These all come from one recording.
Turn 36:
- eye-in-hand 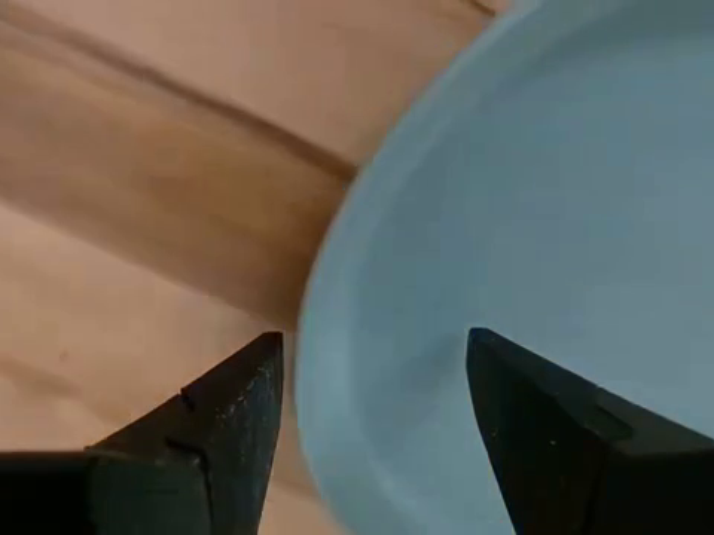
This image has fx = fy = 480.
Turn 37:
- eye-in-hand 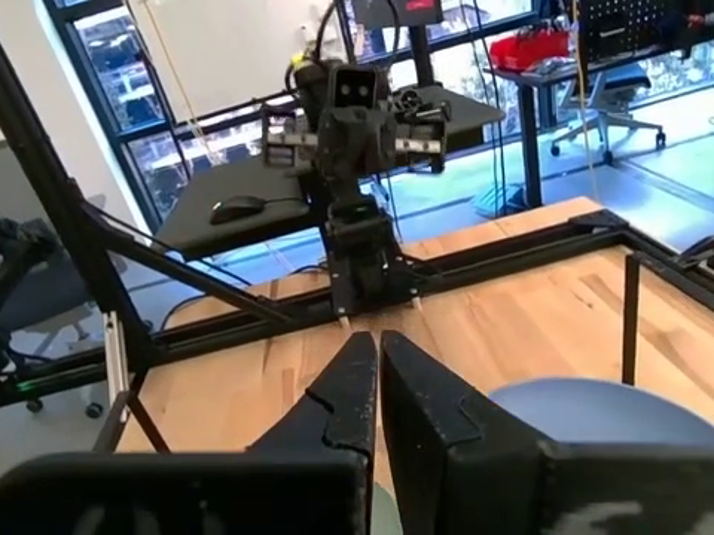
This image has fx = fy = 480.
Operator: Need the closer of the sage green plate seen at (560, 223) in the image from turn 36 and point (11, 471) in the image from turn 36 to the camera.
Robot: Point (11, 471) in the image from turn 36
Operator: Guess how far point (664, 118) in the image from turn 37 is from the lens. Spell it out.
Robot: Three hundred forty-seven centimetres
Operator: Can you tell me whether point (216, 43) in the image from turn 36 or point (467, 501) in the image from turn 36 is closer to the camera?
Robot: Point (216, 43) in the image from turn 36
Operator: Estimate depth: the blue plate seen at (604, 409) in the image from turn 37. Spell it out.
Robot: Thirty-seven centimetres
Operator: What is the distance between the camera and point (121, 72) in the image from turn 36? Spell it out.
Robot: Ten centimetres
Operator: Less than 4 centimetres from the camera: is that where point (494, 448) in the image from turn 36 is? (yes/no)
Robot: No
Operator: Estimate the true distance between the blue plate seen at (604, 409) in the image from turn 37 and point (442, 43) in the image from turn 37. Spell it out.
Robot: Three hundred thirty-six centimetres
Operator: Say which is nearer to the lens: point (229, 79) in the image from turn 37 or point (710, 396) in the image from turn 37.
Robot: Point (710, 396) in the image from turn 37
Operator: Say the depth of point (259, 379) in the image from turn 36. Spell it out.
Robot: Eight centimetres
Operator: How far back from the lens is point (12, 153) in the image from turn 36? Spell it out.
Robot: Ten centimetres
